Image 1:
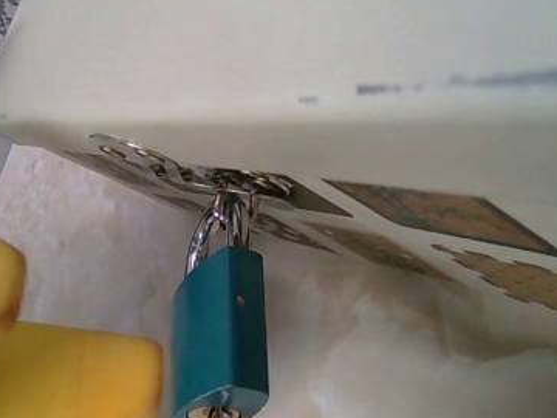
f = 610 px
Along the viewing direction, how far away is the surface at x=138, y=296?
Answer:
238 mm
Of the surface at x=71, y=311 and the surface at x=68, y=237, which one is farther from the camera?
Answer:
the surface at x=68, y=237
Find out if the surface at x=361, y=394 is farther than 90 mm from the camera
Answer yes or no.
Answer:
yes
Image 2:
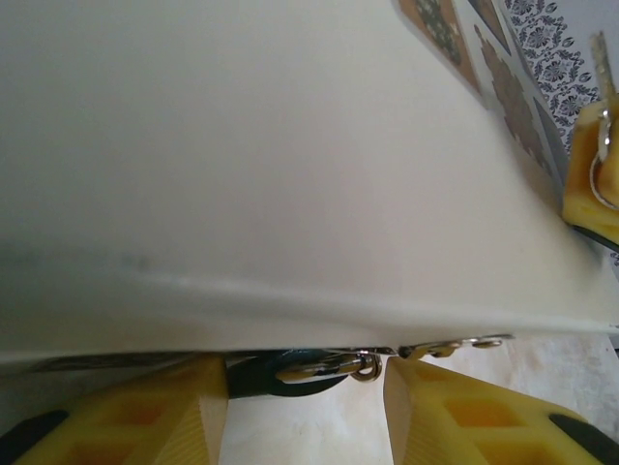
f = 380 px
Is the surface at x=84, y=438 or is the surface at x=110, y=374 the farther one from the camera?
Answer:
the surface at x=110, y=374
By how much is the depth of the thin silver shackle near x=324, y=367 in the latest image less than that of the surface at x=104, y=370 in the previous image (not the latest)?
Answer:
42 mm
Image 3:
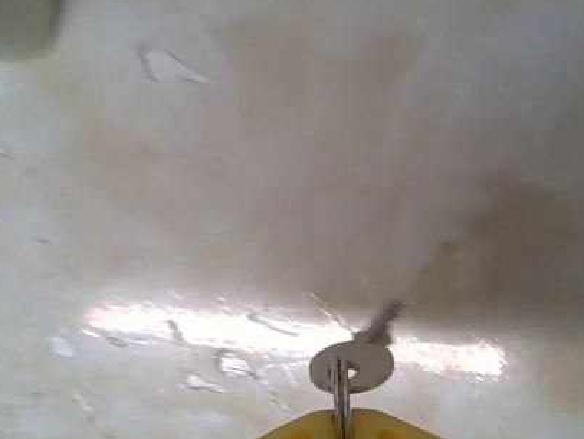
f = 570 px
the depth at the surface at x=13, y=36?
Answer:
129 mm
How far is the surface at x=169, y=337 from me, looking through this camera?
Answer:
144 mm
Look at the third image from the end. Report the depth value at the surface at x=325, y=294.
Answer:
160 mm
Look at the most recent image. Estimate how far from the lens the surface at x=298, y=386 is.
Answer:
138 mm
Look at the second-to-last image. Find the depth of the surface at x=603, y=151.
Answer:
73 mm
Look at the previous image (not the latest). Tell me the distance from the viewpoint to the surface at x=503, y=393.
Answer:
71 mm
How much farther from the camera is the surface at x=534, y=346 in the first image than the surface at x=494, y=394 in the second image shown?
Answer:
43 mm
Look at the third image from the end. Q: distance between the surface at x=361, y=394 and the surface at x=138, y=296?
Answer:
125 mm
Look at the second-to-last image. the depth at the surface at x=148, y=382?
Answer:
74 mm
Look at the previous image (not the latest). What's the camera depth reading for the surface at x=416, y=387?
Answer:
73 mm
